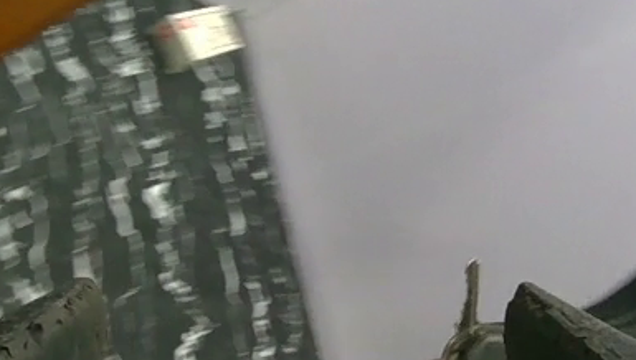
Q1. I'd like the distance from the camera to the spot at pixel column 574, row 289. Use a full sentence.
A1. From the lens, the spot at pixel column 574, row 289 is about 754 mm away.

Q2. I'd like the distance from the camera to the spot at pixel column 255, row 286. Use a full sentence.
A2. From the lens, the spot at pixel column 255, row 286 is about 761 mm away.

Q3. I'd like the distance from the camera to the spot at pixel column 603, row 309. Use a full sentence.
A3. From the lens, the spot at pixel column 603, row 309 is about 294 mm away.

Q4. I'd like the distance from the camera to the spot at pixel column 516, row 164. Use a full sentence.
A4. From the lens, the spot at pixel column 516, row 164 is about 798 mm away.

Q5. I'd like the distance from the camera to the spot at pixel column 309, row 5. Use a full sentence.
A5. From the lens, the spot at pixel column 309, row 5 is about 958 mm away.

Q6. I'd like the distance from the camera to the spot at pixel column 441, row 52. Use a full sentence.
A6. From the lens, the spot at pixel column 441, row 52 is about 859 mm away.

